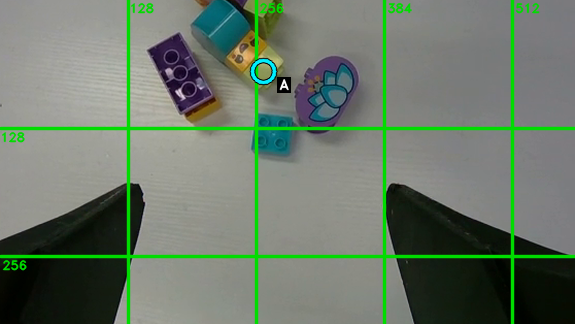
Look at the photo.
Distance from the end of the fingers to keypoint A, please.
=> 20.0 centimetres, roughly.
